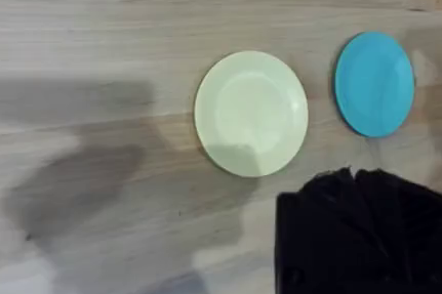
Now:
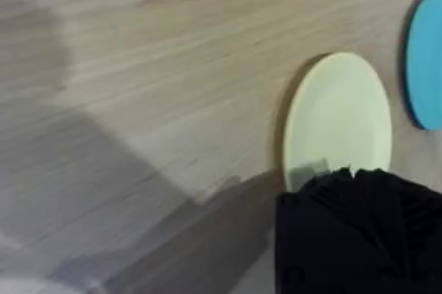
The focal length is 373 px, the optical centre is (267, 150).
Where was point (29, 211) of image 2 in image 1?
[41, 77]
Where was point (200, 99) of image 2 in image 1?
[144, 55]
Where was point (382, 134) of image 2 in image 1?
[299, 119]
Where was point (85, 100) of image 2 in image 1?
[79, 39]
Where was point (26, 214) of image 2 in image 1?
[39, 78]
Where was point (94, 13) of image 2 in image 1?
[93, 3]
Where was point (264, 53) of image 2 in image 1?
[195, 41]
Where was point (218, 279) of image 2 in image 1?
[136, 158]
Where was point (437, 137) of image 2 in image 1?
[382, 148]
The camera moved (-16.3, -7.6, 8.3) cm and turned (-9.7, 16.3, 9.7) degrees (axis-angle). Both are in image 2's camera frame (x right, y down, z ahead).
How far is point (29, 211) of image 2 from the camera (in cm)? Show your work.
In image 1: (41, 77)
Lens distortion: small
Corrected for the turn = (41, 77) rotated by (9.7, -16.3, -9.7) degrees = (-178, 42)
Disparity in x = -178 − 29 = -207 px
Pixels from centre = -178 − 267 = -445 px
Depth = (focal length × move right − pixels from centre × move ahead) / disparity = (373 × (-16.3) − (-445) × 8.3) / (-207) = (-6079.9 − (-3693.5)) / (-207) = -2386.4 / (-207) = 11.5 cm
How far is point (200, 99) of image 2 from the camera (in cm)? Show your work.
In image 1: (144, 55)
Lens distortion: small
Corrected for the turn = (144, 55) rotated by (9.7, -16.3, -9.7) degrees = (-28, 0)
Disparity in x = -28 − 200 = -228 px
Pixels from centre = -28 − 267 = -295 px
Depth = (focal length × move right − pixels from centre × move ahead) / disparity = (373 × (-16.3) − (-295) × 8.3) / (-228) = (-6079.9 − (-2448.5)) / (-228) = -3631.4 / (-228) = 15.9 cm
